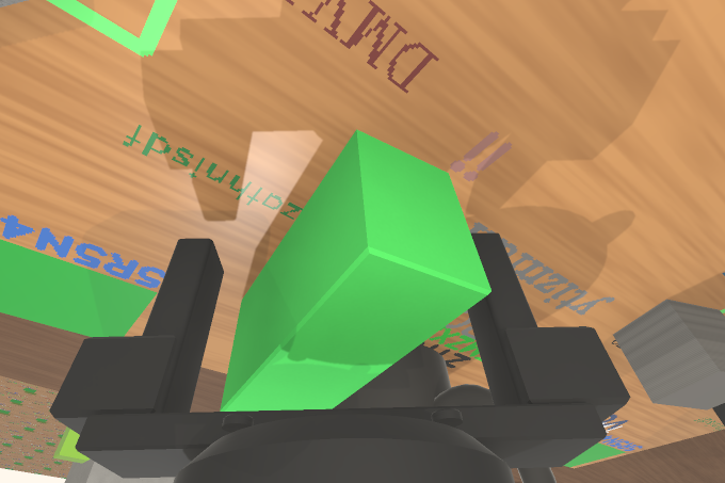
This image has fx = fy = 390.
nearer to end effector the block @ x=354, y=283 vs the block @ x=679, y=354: The block @ x=354, y=283
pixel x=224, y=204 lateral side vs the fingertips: Left
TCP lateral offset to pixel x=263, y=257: Left: 3 centimetres
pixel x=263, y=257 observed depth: 14 centimetres
